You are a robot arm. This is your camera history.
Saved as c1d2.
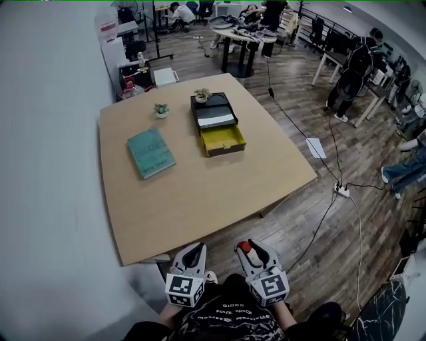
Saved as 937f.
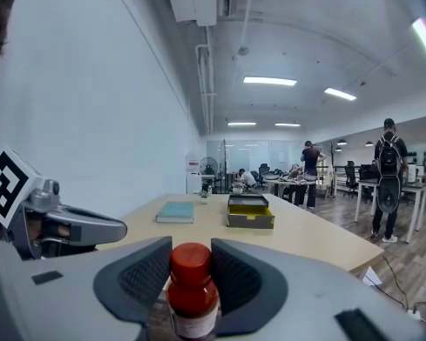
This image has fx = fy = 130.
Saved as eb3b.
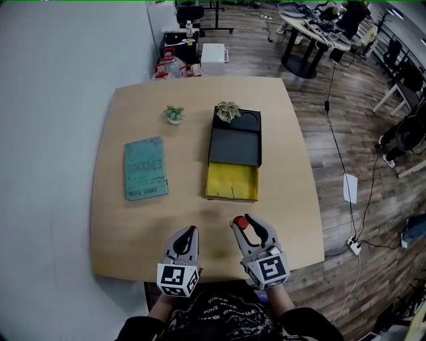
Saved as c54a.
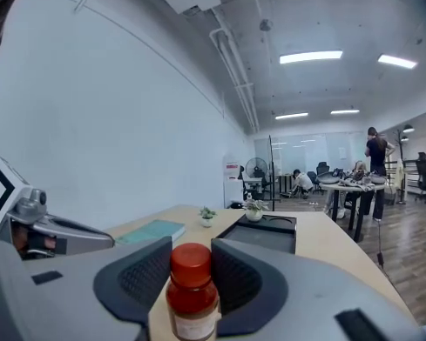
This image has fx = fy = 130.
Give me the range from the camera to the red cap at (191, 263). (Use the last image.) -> 0.09 metres
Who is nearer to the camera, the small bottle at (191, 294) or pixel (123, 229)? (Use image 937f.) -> the small bottle at (191, 294)
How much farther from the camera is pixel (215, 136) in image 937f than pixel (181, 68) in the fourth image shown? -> 4.23 metres
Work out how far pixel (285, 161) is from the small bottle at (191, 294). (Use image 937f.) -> 6.15 metres
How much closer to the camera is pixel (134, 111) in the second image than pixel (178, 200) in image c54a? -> 0.36 metres
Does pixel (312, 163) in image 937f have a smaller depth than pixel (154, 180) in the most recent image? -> no
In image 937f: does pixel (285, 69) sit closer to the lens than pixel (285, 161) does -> yes
